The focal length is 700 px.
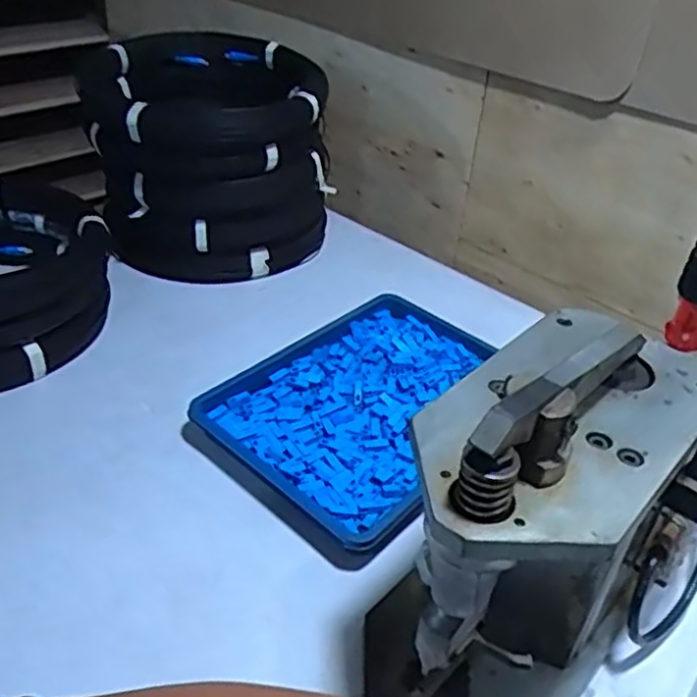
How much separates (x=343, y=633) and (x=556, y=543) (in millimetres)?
254

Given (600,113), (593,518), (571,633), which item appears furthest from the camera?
(600,113)

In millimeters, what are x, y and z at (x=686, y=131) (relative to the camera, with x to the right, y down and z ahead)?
(388, -249, 808)

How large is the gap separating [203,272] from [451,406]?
0.56 metres

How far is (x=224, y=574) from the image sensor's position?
0.58 metres

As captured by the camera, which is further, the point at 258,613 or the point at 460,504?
the point at 258,613

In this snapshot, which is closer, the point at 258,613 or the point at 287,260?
the point at 258,613

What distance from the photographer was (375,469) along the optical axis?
2.187 feet

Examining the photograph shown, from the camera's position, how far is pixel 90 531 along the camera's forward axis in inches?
24.01

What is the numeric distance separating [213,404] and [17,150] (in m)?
1.07

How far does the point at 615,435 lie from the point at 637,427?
0.02 meters

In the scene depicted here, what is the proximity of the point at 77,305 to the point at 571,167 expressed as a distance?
0.64m

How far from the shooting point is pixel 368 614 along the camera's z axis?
0.56 meters

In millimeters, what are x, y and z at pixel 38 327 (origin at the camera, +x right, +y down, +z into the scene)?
(-313, -21, 712)

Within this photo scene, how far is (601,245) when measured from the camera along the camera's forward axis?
962 mm

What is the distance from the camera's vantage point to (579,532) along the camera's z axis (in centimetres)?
36.3

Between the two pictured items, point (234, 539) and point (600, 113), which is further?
point (600, 113)

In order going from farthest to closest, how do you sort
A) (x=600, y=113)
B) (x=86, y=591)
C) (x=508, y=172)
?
1. (x=508, y=172)
2. (x=600, y=113)
3. (x=86, y=591)

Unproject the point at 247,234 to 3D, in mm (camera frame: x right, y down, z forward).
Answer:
(-126, -143, 884)

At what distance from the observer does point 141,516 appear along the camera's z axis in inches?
24.76

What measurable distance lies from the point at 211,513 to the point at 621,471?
0.37 metres

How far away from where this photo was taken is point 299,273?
969 millimetres

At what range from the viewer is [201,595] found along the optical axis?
0.57m
